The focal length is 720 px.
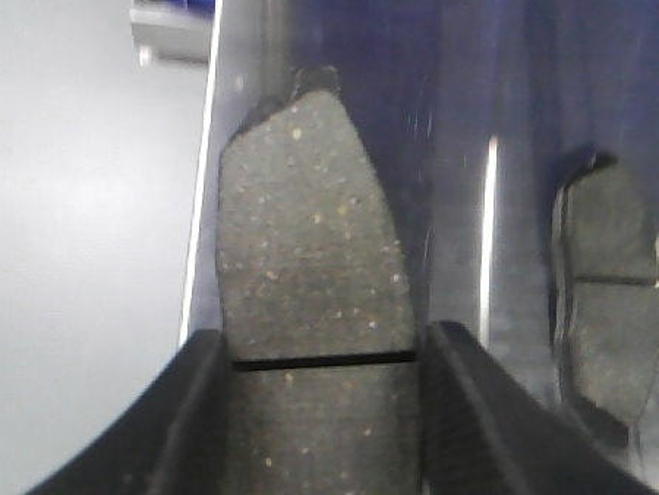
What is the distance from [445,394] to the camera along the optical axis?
0.349 feet

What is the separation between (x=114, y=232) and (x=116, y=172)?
3.59 inches

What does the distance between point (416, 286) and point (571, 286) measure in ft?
0.200

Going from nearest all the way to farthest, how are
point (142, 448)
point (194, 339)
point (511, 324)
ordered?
point (142, 448)
point (194, 339)
point (511, 324)

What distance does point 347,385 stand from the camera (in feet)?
0.415

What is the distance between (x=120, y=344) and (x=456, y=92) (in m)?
0.825

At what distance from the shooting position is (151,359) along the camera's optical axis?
102.3cm

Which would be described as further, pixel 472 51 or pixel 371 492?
pixel 472 51

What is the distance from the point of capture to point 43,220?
41.94 inches

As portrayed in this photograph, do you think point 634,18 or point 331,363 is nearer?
point 331,363

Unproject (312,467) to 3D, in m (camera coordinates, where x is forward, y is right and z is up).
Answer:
(0.119, -0.003, -0.034)

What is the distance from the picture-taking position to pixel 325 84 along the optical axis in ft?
0.771

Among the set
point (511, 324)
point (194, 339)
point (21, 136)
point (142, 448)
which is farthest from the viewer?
point (21, 136)

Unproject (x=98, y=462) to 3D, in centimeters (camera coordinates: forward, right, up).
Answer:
(8.2, -2.5, -2.3)

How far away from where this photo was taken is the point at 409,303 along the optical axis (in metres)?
0.132

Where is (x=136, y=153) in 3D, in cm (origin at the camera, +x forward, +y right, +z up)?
(108.1, -28.5, 14.0)

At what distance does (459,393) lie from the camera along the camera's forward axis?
100 mm

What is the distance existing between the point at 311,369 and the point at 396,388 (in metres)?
0.015

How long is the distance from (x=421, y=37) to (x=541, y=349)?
14.7 centimetres

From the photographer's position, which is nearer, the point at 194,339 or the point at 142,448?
the point at 142,448

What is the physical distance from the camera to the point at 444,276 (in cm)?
29.9

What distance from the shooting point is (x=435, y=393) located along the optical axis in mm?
113

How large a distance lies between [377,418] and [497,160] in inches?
8.34
